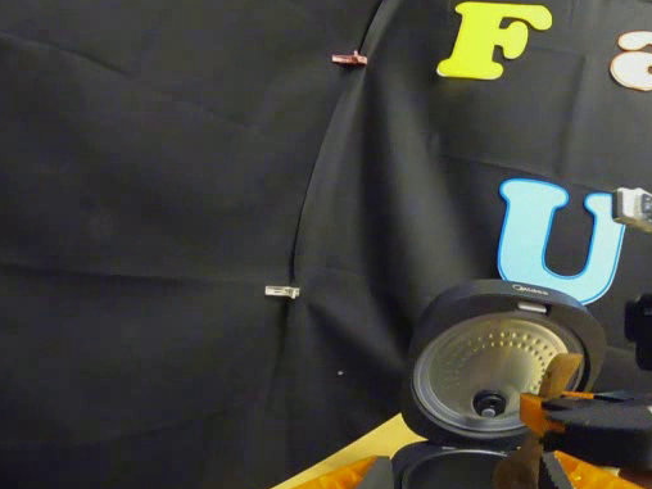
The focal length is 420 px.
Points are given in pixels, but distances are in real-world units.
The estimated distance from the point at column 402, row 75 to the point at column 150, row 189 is 29.7 inches.
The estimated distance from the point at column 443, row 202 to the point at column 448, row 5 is 29.0 inches.
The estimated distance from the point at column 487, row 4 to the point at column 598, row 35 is 13.9 inches.
